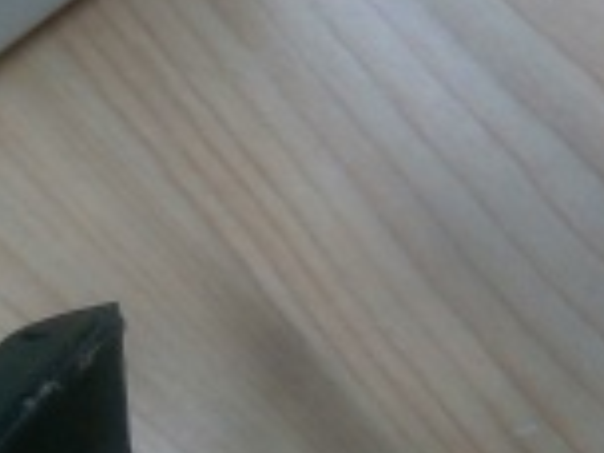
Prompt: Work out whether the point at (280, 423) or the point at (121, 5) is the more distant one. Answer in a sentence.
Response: The point at (121, 5) is the more distant one.

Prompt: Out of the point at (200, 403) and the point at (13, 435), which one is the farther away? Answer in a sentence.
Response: The point at (200, 403) lies farther out.

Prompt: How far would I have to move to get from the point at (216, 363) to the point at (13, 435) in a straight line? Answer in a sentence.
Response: I'd say 0.071 m.

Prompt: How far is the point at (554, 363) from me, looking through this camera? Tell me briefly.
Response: Somewhere near 0.135 m.

